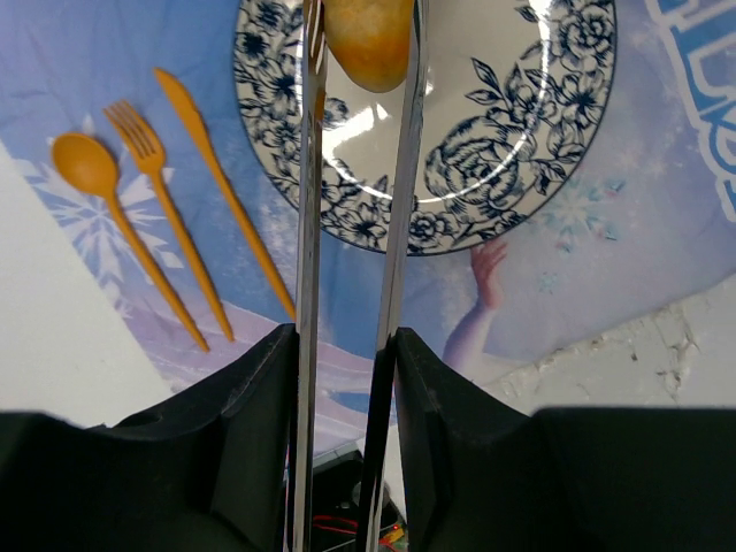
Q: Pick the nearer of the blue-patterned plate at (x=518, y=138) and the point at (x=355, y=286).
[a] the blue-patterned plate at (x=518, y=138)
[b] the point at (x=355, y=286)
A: [a]
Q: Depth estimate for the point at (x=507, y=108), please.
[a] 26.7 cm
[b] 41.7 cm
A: [a]
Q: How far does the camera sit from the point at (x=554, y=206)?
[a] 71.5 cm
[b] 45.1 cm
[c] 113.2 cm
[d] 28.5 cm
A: [d]
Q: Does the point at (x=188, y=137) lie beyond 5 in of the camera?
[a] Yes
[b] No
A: [a]
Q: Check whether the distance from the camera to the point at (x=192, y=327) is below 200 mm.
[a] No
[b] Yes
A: [a]
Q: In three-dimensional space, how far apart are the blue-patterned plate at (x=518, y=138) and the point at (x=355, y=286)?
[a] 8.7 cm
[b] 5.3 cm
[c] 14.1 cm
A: [c]
